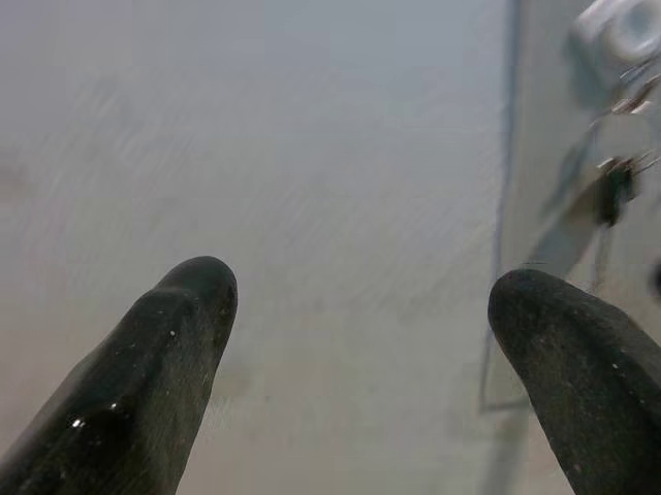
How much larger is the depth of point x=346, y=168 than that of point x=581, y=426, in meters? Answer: 0.123 metres
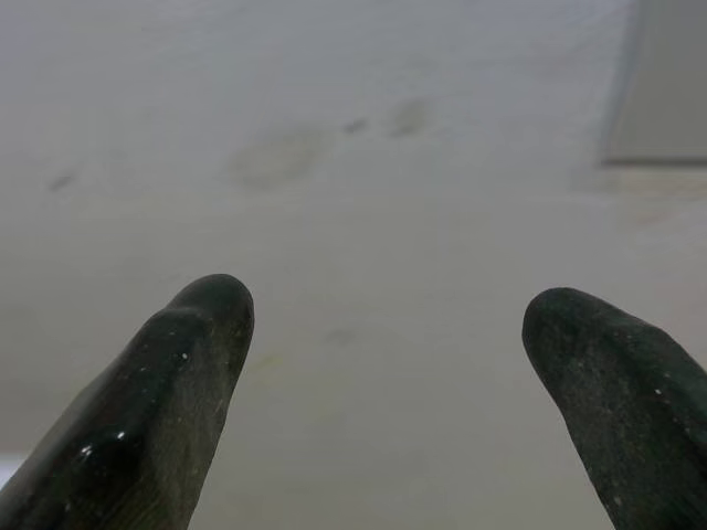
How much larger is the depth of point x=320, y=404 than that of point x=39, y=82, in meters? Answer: 0.112 metres
